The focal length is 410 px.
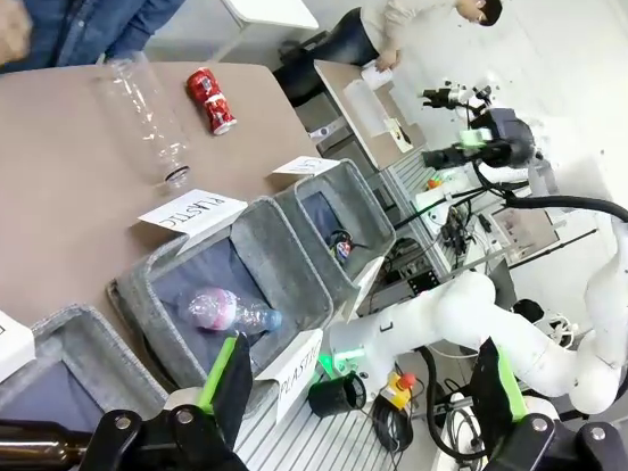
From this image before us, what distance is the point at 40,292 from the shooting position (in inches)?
15.80

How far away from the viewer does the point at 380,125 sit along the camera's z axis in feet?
6.866

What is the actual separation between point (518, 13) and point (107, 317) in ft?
11.879

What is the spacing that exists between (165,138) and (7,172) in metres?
0.289

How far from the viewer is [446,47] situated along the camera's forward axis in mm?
3171

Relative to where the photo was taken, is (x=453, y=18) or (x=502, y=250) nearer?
(x=502, y=250)

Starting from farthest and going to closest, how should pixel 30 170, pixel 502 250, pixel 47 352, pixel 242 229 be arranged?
pixel 502 250, pixel 242 229, pixel 30 170, pixel 47 352

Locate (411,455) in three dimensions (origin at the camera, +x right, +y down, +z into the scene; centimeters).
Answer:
(27.0, 62.0, 102.6)

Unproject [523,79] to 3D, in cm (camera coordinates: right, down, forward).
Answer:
(174.3, -133.3, 298.5)

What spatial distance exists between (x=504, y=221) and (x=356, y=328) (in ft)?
7.316

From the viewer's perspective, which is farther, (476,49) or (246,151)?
(476,49)

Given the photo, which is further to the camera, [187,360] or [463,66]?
[463,66]

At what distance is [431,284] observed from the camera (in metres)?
2.060

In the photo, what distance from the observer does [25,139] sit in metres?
0.449

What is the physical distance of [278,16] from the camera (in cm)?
127.0

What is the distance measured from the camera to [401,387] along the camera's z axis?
1.014 m

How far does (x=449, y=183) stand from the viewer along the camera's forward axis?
2.070 m

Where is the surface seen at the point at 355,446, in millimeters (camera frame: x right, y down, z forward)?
(97, 508, 903)

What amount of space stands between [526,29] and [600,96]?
0.836 m

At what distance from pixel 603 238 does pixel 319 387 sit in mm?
3077

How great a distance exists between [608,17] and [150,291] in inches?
148.68

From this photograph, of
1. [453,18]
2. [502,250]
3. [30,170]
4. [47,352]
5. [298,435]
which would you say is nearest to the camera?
[47,352]

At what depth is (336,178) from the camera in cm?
94.6
